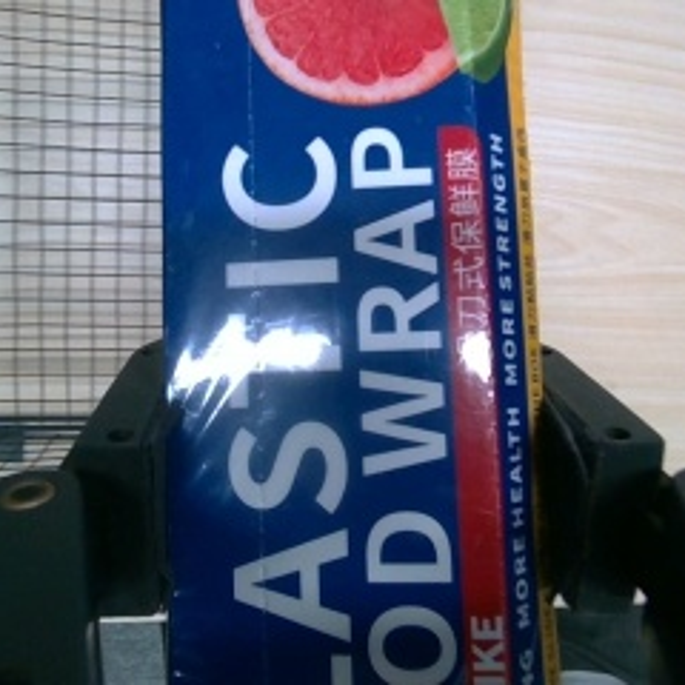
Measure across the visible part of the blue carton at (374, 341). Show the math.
Physical size ≈ 4.8 cm
Opposite edges: (163, 343), (537, 341)
Apparent size = √((537 − 163)² + (343 − 341)²) = 374 px
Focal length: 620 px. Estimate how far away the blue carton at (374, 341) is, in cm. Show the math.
Depth = focal length × physical size ÷ apparent size = 620 × 4.8 ÷ 374 = 8.0 cm
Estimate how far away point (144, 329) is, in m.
0.36
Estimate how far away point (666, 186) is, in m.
0.40
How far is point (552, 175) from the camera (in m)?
0.39
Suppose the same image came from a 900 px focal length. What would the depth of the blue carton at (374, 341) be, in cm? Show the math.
Depth = focal length × physical size ÷ apparent size = 900 × 4.8 ÷ 374 = 11.6 cm
